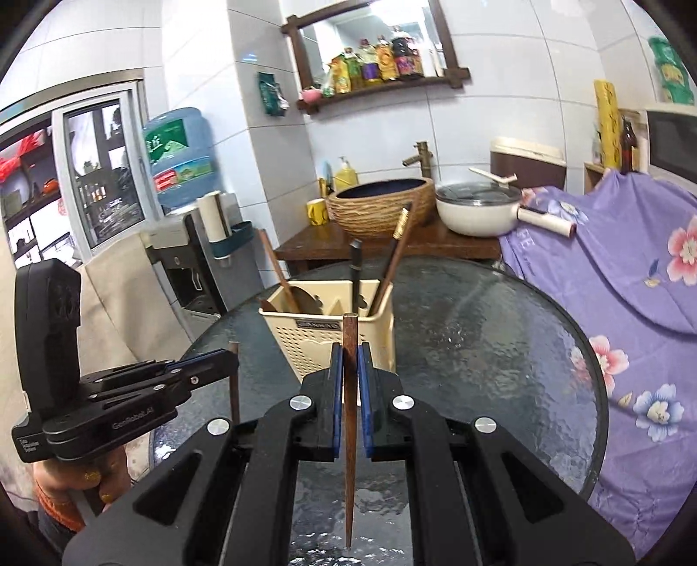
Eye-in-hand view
Relative to the camera, the spot at pixel (x=323, y=244) sits at a depth of 94cm.
From the camera's viewpoint, the farther of the spot at pixel (x=406, y=335) and the spot at pixel (x=553, y=180) is the spot at pixel (x=553, y=180).
In this image, the depth of the spot at pixel (x=558, y=360) is roughly 30cm.
Of the two, the spot at pixel (x=467, y=293) and the spot at pixel (x=434, y=176), the farther is the spot at pixel (x=434, y=176).
The estimated distance from the spot at pixel (x=406, y=335) to the spot at pixel (x=434, y=176) is 87cm.
A string stretched from the spot at pixel (x=558, y=360) to the spot at pixel (x=553, y=180) would measure 71cm.
The distance from the camera to the spot at pixel (x=348, y=291) is 32cm.
The real-world distance between the spot at pixel (x=323, y=244) and the spot at pixel (x=467, y=293) is approximately 56cm.
